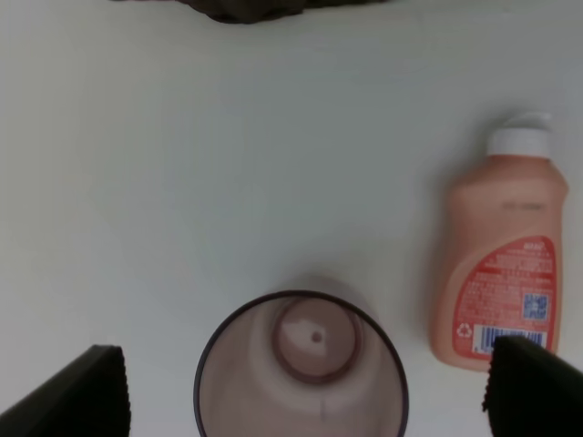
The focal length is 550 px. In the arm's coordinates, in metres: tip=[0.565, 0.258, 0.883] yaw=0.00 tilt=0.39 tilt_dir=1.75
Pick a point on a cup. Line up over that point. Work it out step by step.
Cup: pixel (301, 374)
Where the gripper would land: (323, 274)
Gap right in the image: about -0.012 m
Gap up in the image: about -0.050 m
Image right, in the arm's axes = (cos(yaw), sin(yaw)) = (cos(0.00), sin(0.00)) = (1.000, 0.000)
Image up, in the arm's axes = (-sin(yaw), cos(yaw)) = (0.000, 1.000)
Move = gap right * image right + gap up * image up = -0.012 * (1.000, 0.000) + (-0.050) * (0.000, 1.000) = (-0.012, -0.050) m
New position = tip + move = (0.565, 0.258) + (-0.012, -0.050) = (0.553, 0.208) m
Length of the move = sqrt((-0.012)^2 + (-0.050)^2) = 0.051 m
Lined up to begin with (within 0.02 m)? 0.051 >= 0.02, so no
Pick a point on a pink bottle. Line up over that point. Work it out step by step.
Pink bottle: pixel (506, 264)
Where the gripper would land: (323, 274)
Gap right in the image: about 0.078 m
Gap up in the image: about 0.008 m
Image right, in the arm's axes = (cos(yaw), sin(yaw)) = (cos(0.00), sin(0.00)) = (1.000, 0.000)
Image up, in the arm's axes = (-sin(yaw), cos(yaw)) = (0.000, 1.000)
Move = gap right * image right + gap up * image up = 0.078 * (1.000, 0.000) + 0.008 * (0.000, 1.000) = (0.078, 0.008) m
New position = tip + move = (0.565, 0.258) + (0.078, 0.008) = (0.643, 0.266) m
Length of the move = sqrt(0.078^2 + 0.008^2) = 0.078 m
Lined up to begin with (within 0.02 m)? 0.078 >= 0.02, so no
